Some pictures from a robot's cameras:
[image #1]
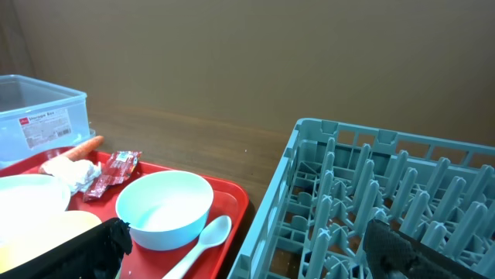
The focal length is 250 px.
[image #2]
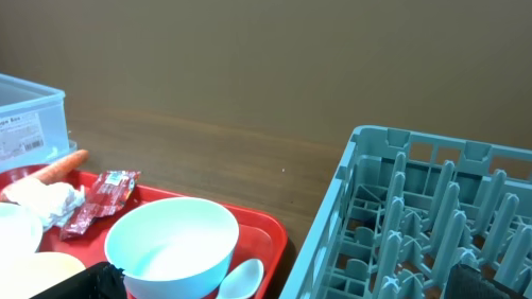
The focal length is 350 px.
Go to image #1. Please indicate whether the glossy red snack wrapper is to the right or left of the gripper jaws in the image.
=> left
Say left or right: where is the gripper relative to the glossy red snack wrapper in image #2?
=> right
